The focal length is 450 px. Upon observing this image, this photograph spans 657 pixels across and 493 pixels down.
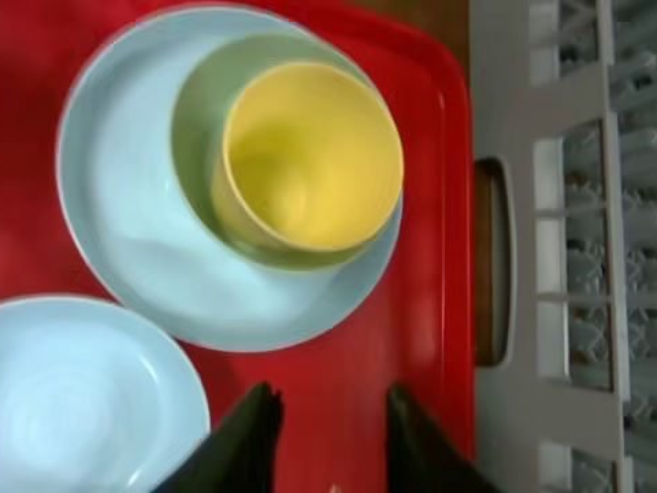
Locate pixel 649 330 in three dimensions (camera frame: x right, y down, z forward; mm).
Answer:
(278, 73, 378)

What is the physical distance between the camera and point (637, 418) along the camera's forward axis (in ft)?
1.200

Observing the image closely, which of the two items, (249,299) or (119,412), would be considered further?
(249,299)

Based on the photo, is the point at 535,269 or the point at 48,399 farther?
the point at 535,269

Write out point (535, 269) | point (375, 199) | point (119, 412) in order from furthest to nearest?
point (535, 269)
point (119, 412)
point (375, 199)

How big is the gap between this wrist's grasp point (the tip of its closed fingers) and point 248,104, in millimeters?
124

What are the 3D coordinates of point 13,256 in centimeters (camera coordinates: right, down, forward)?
(-14.6, 0.5, 20.5)

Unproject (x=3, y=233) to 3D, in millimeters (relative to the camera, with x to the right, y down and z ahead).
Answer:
(-150, -6, 205)

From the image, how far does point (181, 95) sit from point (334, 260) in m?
0.100

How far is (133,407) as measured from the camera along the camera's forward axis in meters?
0.218

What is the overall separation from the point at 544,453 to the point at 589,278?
10.9 centimetres

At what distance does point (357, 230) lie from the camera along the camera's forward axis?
192 mm

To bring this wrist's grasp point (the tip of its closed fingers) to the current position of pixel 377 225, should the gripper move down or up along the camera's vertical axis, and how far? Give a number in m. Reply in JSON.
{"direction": "up", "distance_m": 0.043}

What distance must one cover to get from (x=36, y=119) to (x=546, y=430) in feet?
1.065

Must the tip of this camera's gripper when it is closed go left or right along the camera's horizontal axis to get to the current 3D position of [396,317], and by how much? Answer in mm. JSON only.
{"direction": "right", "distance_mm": 44}

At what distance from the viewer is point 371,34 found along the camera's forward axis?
297 mm

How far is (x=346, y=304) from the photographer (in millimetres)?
253

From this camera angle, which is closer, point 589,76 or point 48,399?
point 48,399

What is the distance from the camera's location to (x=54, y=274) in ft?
0.695

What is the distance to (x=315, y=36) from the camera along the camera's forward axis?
26.6cm

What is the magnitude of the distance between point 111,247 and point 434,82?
242 mm

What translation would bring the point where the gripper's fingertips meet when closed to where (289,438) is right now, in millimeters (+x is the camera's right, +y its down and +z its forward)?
(-22, 76, 158)

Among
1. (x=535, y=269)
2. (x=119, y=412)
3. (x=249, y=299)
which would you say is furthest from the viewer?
(x=535, y=269)

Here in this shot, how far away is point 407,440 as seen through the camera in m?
0.068

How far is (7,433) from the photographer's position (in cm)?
19.7

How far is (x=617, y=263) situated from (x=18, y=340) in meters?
0.297

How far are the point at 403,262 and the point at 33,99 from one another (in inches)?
8.86
